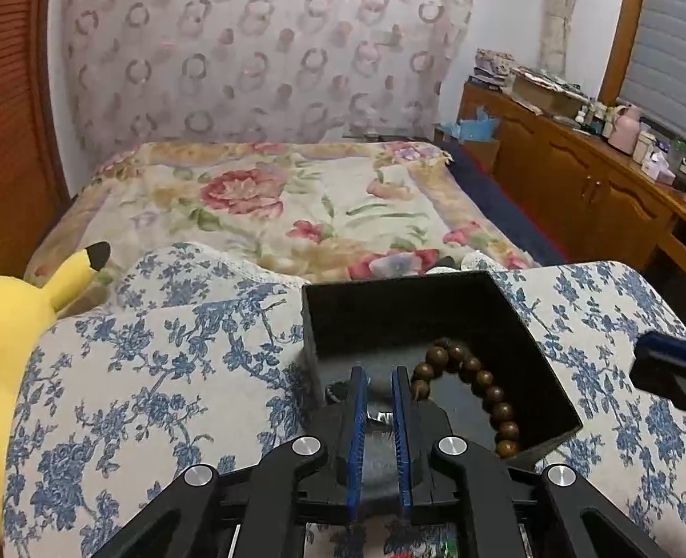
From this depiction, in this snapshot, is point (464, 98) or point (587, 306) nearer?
point (587, 306)

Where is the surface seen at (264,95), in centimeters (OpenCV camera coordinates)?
(-45.4, -101.0, 172.5)

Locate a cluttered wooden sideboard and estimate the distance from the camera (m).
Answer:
(582, 169), 1.217 m

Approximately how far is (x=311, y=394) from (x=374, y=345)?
5.6 cm

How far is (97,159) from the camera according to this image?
1.63 m

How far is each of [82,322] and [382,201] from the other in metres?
0.87

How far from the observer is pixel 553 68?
151.5cm

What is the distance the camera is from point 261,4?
137.8cm

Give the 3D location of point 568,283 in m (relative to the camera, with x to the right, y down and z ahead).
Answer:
(0.238, 0.004, 0.318)

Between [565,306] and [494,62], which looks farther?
[494,62]

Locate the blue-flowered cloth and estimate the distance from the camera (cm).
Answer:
(152, 386), 20.8 cm

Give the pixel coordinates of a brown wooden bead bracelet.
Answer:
[473, 382]

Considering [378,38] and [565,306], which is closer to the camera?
[565,306]

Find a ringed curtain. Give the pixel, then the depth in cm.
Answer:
[268, 15], 142.8 cm

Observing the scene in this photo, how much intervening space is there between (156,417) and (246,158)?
1.11 metres

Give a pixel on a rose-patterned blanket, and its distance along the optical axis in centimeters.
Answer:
(278, 203), 94.8 centimeters

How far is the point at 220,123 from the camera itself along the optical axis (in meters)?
1.76

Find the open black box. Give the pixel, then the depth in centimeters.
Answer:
(495, 302), 22.1 centimeters

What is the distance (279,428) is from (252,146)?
4.046 ft

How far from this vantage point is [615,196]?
1.07m

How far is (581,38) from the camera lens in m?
1.33

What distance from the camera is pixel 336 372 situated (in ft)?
0.75

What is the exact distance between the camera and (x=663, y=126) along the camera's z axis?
3.468ft
